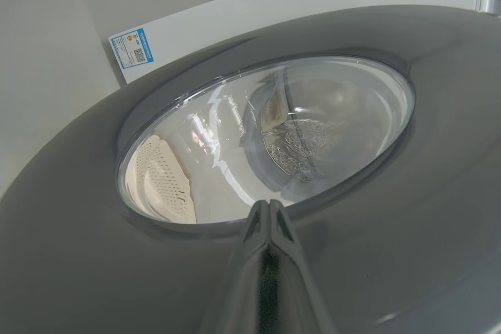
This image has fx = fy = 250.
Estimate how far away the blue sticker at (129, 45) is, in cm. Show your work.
Real size: about 7.3 cm
Edges: (125, 33), (136, 65)
Size in pixels = sqrt((136 - 125)^2 + (65 - 33)^2) = 34 px
Depth = focal length * real size / size in pixels = 250 * 7.3 / 34 = 53.7 cm
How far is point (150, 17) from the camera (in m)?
0.606
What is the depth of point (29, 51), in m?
0.406
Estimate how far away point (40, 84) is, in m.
0.421
